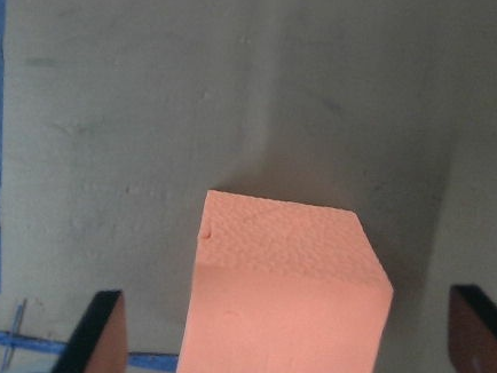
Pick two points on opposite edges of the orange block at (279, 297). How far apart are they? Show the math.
True size ~ 5.7 cm
Edge pixels: (192, 285), (387, 314)
Apparent size = sqrt((387 - 192)**2 + (314 - 285)**2) = 197 px
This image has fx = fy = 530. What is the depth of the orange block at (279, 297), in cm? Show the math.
Depth = focal length * true size / apparent size = 530 * 5.7 / 197 = 15.3 cm
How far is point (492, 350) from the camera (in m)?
0.119
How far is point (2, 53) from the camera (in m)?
0.200
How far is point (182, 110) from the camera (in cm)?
20.3
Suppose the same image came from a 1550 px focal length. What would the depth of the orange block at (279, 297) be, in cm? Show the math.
Depth = focal length * true size / apparent size = 1550 * 5.7 / 197 = 44.8 cm
